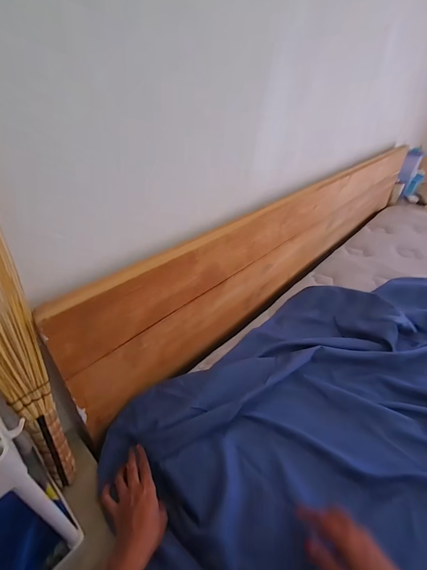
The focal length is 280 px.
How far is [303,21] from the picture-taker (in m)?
0.572

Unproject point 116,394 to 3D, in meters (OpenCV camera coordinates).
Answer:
(-0.190, 0.213, 0.544)

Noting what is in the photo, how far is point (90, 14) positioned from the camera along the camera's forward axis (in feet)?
1.602

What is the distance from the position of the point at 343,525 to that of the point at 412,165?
175.9cm

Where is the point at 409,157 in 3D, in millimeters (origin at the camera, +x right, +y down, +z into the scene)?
(1052, -680, 1494)

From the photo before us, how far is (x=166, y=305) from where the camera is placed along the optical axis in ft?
1.750

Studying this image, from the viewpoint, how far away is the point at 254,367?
0.602 m

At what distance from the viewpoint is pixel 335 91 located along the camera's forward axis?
0.689m

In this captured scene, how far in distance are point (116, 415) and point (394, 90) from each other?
189.9cm

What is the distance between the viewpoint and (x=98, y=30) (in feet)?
1.661

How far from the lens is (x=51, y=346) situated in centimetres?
38.0

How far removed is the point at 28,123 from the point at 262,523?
0.729 meters

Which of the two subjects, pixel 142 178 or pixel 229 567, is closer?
pixel 229 567

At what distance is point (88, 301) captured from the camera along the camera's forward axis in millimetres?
402

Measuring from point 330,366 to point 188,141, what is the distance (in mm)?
624

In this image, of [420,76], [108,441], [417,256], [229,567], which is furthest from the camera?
[420,76]

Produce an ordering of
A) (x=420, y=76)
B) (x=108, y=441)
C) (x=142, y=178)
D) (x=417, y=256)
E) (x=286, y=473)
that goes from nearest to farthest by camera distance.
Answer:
1. (x=286, y=473)
2. (x=108, y=441)
3. (x=142, y=178)
4. (x=417, y=256)
5. (x=420, y=76)

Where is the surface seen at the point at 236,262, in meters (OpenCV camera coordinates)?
(0.053, -0.053, 0.649)

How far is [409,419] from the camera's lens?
55.6 centimetres

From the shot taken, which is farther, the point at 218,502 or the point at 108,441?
the point at 108,441

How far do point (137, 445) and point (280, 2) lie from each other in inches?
35.50

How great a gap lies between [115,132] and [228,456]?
0.671 metres

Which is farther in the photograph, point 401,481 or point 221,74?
point 221,74
